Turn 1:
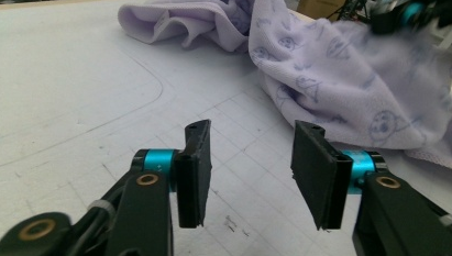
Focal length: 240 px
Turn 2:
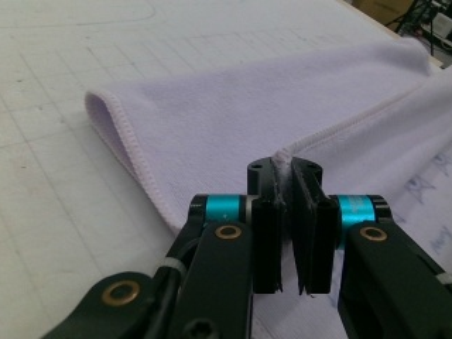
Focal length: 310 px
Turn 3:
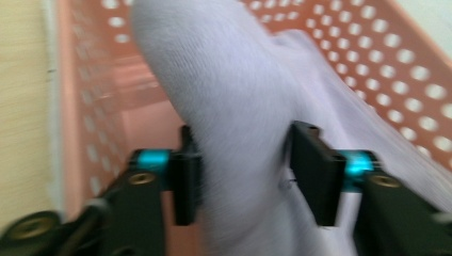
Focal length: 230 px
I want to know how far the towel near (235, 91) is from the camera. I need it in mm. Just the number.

90

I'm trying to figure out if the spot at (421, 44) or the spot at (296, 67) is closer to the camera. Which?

spot at (421, 44)

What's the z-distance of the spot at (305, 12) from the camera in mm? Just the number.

247

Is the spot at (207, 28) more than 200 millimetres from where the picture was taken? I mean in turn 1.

Yes.

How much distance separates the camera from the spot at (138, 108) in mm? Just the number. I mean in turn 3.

193

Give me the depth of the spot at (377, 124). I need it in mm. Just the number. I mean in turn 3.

219

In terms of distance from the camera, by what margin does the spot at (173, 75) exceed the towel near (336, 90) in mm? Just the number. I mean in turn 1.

46

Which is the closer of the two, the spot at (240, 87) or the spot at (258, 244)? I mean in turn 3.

spot at (240, 87)

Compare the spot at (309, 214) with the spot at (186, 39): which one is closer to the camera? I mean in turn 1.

spot at (309, 214)

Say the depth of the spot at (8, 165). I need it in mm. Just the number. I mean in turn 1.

137

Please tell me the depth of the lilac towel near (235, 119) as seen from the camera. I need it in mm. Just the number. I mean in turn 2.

197

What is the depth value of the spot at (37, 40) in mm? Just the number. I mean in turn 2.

209

